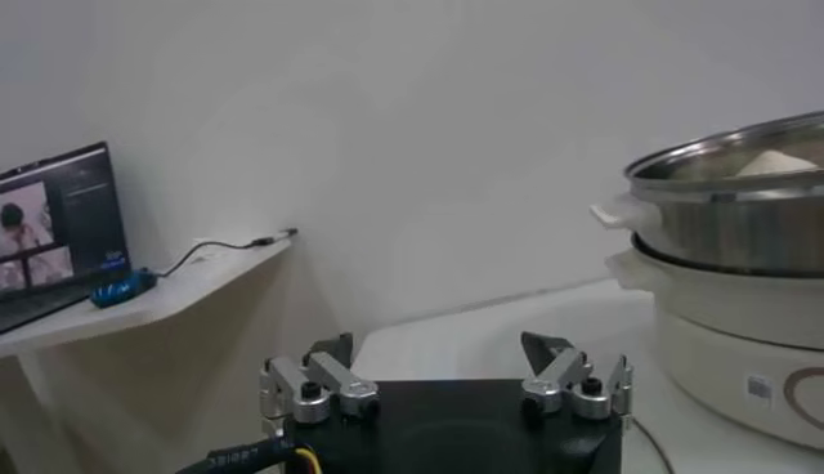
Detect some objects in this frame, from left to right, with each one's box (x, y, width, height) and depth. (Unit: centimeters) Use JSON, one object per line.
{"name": "black laptop", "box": [0, 143, 131, 191], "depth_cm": 77.5}
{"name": "blue computer mouse", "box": [90, 268, 68, 40], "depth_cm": 57.2}
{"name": "stainless steel steamer pot", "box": [591, 112, 233, 166], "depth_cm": 32.9}
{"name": "white electric cooker", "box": [608, 250, 216, 200], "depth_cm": 32.2}

